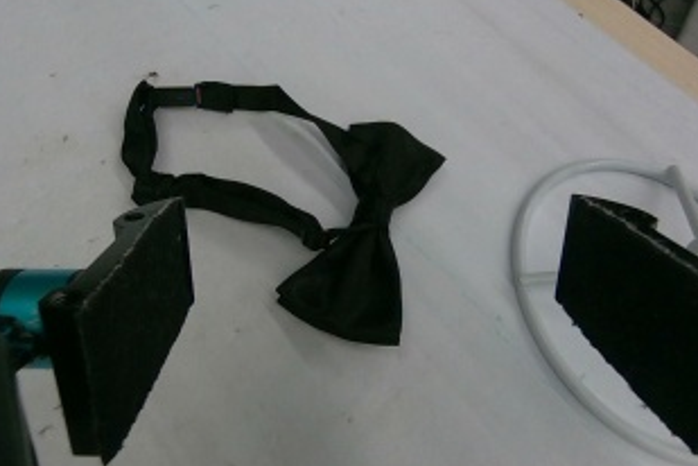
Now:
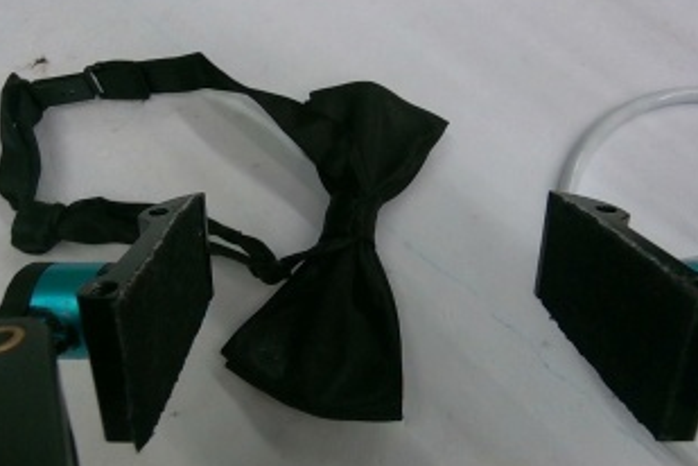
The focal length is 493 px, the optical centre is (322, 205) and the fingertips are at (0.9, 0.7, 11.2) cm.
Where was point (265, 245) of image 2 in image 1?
[316, 219]
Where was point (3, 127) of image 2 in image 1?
[129, 117]
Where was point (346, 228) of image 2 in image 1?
[372, 216]
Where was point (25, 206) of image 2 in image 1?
[145, 174]
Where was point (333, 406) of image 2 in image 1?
[351, 331]
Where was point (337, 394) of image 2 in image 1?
[355, 324]
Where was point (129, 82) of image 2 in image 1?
[222, 98]
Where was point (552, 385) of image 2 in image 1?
[501, 346]
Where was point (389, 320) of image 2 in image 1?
[395, 282]
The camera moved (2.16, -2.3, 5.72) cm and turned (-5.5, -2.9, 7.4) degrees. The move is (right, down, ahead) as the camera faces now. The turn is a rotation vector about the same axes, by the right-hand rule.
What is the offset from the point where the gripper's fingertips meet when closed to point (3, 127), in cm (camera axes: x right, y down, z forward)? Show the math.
Same point in image 1: (129, 117)
Lens distortion: small
Corrected for the turn = (129, 117) rotated by (5.5, 2.9, -7.4) degrees = (141, 94)
Disparity in x = 141 − 3 = 138 px
Pixels from centre = 141 − 322 = -181 px
Depth = (focal length × move right − pixels from centre × move ahead) ÷ disparity = (493 × 2.16 − (-181) × 5.72) ÷ 138 = (1064.88 − (-1035.32)) ÷ 138 = 2100.2 ÷ 138 = 15.2 cm
Right of the camera = (x − centre x) × depth ÷ focal length = (3 − 322) × 15.2 ÷ 493 = -9.8 cm
Down from the camera = (y − centre y) × depth ÷ focal length = (127 − 205) × 15.2 ÷ 493 = -2.4 cm
From the fingertips = (right, down, depth) − fingertips = (-9.8, -2.4, 15.2) − (0.9, 0.7, 11.2) = (-10.7, -3.1, 4.0) cm
Between the fingers? no
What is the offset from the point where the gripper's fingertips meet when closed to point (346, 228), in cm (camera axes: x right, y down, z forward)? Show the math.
Same point in image 1: (372, 216)
Lens distortion: small
Corrected for the turn = (372, 216) rotated by (5.5, 2.9, -7.4) degrees = (395, 160)
Disparity in y = 160 − 228 = -68 px
Pixels from centre = 160 − 205 = -45 px
Depth = (focal length × move down − pixels from centre × move ahead) ÷ disparity = (493 × (-2.3) − (-45) × 5.72) ÷ (-68) = (-1133.9 − (-257.4)) ÷ (-68) = -876.5 ÷ (-68) = 12.9 cm
Right of the camera = (x − centre x) × depth ÷ focal length = (346 − 322) × 12.9 ÷ 493 = 0.6 cm
Down from the camera = (y − centre y) × depth ÷ focal length = (228 − 205) × 12.9 ÷ 493 = 0.6 cm
From the fingertips = (right, down, depth) − fingertips = (0.6, 0.6, 12.9) − (0.9, 0.7, 11.2) = (-0.3, -0.1, 1.7) cm
Between the fingers? no
